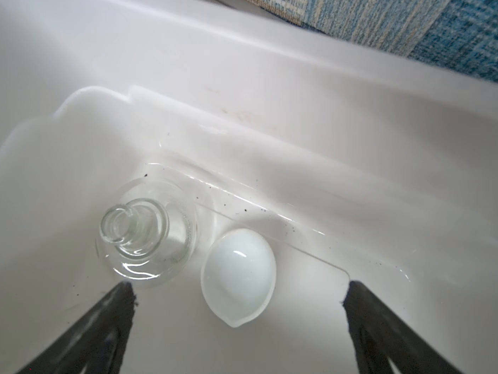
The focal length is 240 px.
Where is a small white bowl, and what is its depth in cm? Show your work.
Location: (240, 265)
Edges: (206, 302), (272, 251)
Span in pixels = √((272 - 206)² + (302 - 251)²) = 83 px
True span ≈ 7.0 cm
Depth = focal length · true span / span in pixels = 240 · 7.0 / 83 = 20.2 cm
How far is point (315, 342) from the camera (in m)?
0.19
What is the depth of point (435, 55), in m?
0.25
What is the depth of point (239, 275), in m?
0.21
